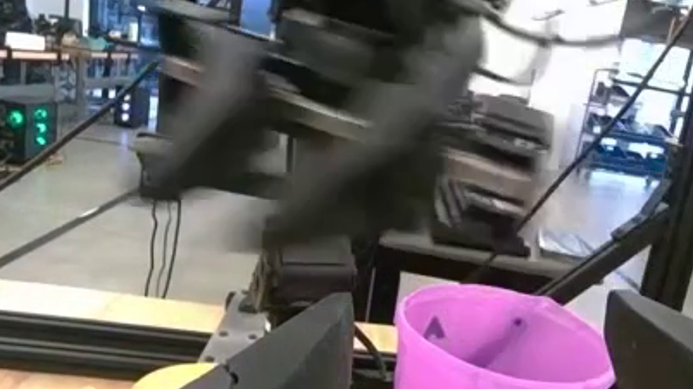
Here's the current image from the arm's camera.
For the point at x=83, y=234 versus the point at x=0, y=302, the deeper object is the point at x=83, y=234.
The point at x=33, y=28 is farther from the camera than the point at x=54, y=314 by 4200 mm.
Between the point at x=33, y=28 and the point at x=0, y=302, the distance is 4896 mm.
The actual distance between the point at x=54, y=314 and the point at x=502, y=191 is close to 577 mm.
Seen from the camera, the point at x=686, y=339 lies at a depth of 74 mm.
